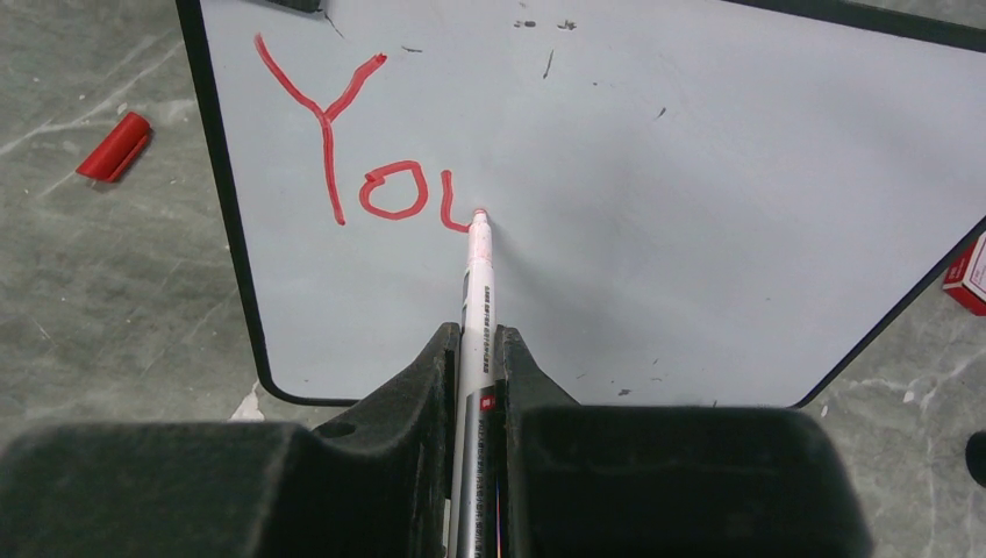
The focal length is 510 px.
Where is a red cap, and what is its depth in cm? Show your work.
Position in the image: (104, 165)
Endpoints: (92, 178), (145, 120)
Apparent size = √((145 − 92)² + (178 − 120)²) = 79 px
Physical size ≈ 4.1 cm
Distance = focal length × physical size ÷ apparent size = 510 × 4.1 ÷ 79 = 26.5 cm
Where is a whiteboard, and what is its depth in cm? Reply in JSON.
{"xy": [713, 154], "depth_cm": 17.7}
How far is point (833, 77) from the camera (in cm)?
16.1
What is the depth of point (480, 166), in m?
0.174
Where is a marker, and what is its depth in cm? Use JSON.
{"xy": [473, 481], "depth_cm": 10.9}
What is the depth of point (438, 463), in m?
0.107
